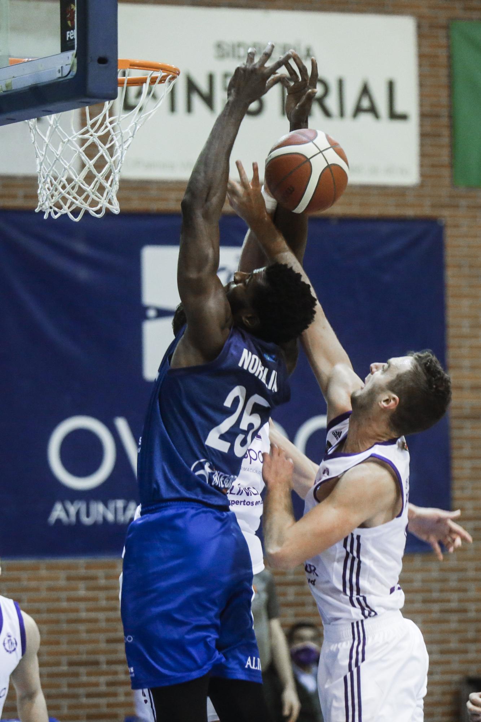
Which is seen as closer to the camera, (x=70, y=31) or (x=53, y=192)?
(x=70, y=31)

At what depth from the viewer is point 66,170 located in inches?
319

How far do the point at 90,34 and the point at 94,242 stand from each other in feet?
27.9

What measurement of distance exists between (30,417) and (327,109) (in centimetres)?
365

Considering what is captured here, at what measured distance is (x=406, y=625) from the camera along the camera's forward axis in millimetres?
6418

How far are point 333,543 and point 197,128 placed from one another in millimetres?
9102

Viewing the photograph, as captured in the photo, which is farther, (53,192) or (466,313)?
(466,313)

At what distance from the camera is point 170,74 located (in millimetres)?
7910

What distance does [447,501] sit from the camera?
14773mm

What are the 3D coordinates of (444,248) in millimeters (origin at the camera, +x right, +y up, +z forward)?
(1718, 943, 15266)

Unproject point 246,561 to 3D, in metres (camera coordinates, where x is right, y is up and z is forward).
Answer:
(0.02, -0.66, 5.93)

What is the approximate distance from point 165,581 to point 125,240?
29.3 ft

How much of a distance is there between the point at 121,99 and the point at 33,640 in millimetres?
2454

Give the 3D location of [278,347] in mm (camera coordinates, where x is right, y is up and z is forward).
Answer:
(130, 45, 6211)

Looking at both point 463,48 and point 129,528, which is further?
point 463,48

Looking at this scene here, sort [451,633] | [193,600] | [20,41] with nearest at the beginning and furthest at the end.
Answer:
[193,600] < [20,41] < [451,633]

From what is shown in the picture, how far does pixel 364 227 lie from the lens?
15.1 metres

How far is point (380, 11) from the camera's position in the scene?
1535cm

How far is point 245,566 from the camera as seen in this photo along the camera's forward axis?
19.4 ft

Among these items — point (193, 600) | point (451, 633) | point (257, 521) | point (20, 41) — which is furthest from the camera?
point (451, 633)

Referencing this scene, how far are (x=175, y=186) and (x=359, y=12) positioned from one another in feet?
7.34

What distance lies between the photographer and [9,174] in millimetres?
14195

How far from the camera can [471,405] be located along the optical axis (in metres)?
15.2
